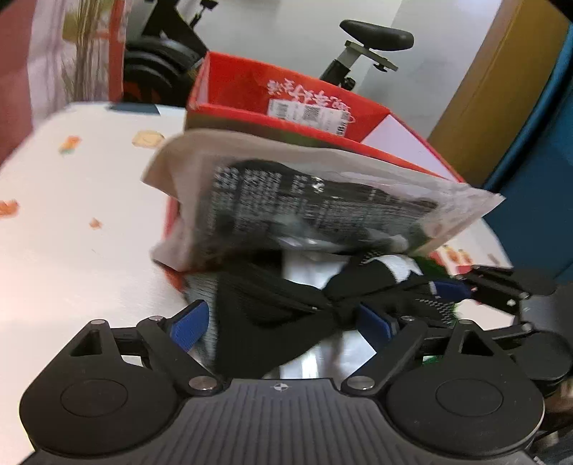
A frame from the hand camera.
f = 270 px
How far is the red cardboard box near (287, 97) from me, looking through this camera? 34.6 centimetres
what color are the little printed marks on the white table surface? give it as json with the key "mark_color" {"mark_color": "orange"}
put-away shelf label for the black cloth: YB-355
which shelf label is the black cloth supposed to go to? the black cloth goes to shelf YB-355.
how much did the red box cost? i can't tell what the box cost from a photo.
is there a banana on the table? no, i don't see a banana anywhere on the table.
Is it the case that the spot near (272, 322) lies farther from the camera than the white patterned tablecloth near (72, 215)? Answer yes or no. no
Measured from the camera, is point (488, 315) farther than point (379, 342)? Answer yes or no. yes
